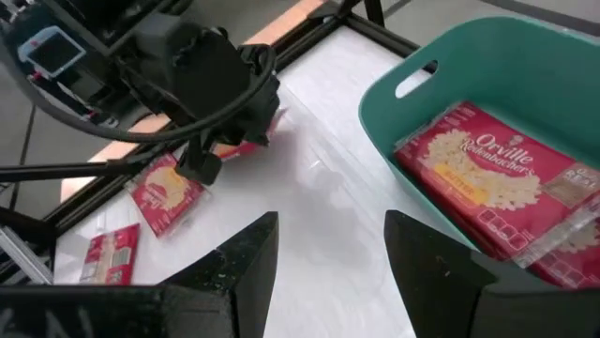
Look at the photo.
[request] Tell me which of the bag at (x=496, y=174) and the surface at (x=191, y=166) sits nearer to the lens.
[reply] The bag at (x=496, y=174), by the look of it.
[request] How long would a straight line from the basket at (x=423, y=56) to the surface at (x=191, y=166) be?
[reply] Around 11.1 inches, point to point.
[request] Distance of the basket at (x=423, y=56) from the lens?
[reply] That's 12.8 inches.
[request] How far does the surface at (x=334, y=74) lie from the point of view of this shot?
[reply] Depth: 21.1 inches.
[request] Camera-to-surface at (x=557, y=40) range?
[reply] The depth is 10.6 inches.
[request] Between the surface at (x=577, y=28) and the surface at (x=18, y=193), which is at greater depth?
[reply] The surface at (x=18, y=193).
